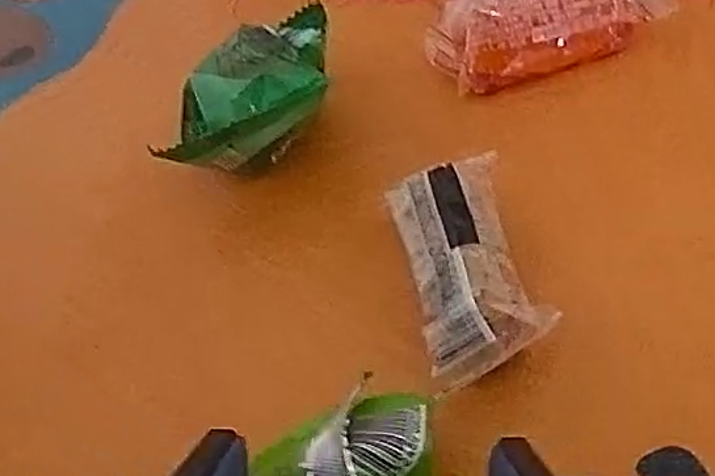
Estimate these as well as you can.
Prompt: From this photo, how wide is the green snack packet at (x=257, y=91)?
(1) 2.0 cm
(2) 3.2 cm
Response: (2)

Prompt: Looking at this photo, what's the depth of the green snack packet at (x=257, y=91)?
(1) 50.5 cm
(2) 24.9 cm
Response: (2)

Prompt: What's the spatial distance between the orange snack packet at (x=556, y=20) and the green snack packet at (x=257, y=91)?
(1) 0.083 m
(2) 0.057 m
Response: (1)

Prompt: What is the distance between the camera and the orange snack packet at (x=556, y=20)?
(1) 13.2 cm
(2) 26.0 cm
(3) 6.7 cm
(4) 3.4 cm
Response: (2)

